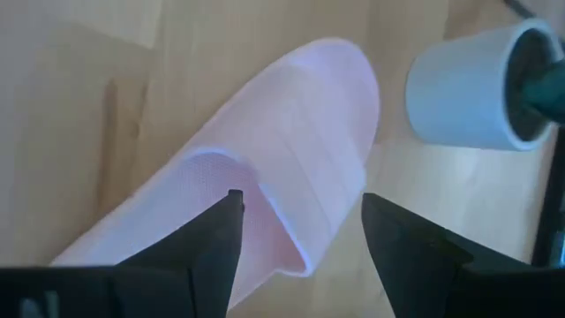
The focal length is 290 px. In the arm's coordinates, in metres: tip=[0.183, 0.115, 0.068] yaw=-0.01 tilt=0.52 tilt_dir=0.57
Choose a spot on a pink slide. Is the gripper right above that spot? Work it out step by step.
Pink slide: at (279, 148)
Spot straight below the gripper: (281, 193)
Gap right in the picture ≈ 0.004 m
Gap up in the picture ≈ 0.019 m
Picture right, in the arm's axes = (cos(yaw), sin(yaw)) = (cos(-0.01), sin(-0.01)) = (1.000, -0.010)
Picture up, in the arm's axes = (-sin(yaw), cos(yaw)) = (0.010, 1.000)
Move = gap right × picture right + gap up × picture up = 0.004 × (1.000, -0.010) + 0.019 × (0.010, 1.000) = (0.004, 0.019) m
New position = tip + move = (0.183, 0.115) + (0.004, 0.019) = (0.187, 0.134) m
Distance to move = √(0.004² + 0.019²) = 0.019 m
Lined up (within 0.02 m)? 0.019 < 0.02, so yes
